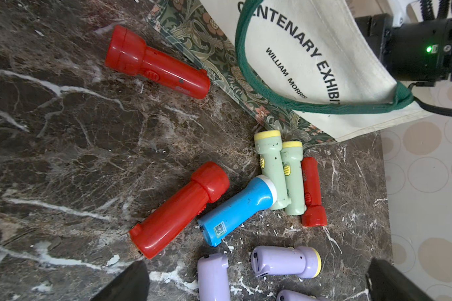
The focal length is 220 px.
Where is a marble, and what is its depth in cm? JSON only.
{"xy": [72, 143], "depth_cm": 23.0}
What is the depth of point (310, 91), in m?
0.283
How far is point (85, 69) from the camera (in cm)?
24.8
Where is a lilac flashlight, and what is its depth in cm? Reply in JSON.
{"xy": [274, 261], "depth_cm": 32.2}
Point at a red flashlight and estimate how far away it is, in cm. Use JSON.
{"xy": [151, 235], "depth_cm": 23.0}
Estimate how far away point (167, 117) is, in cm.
29.7
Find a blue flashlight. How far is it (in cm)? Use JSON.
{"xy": [257, 198], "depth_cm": 31.7}
